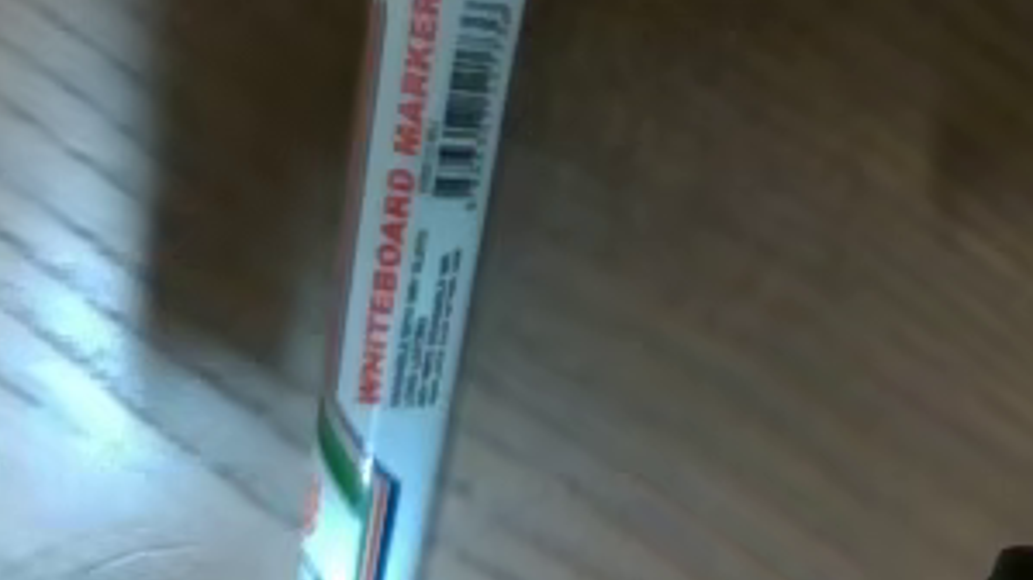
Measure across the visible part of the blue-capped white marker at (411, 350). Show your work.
Real size ≈ 1.4 cm
Edge pixels: (334, 340), (457, 357)
Size in the image = √((457 - 334)² + (357 - 340)²) = 124 px
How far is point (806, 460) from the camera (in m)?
0.138
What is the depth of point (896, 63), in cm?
12.6
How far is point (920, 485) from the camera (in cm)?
13.9
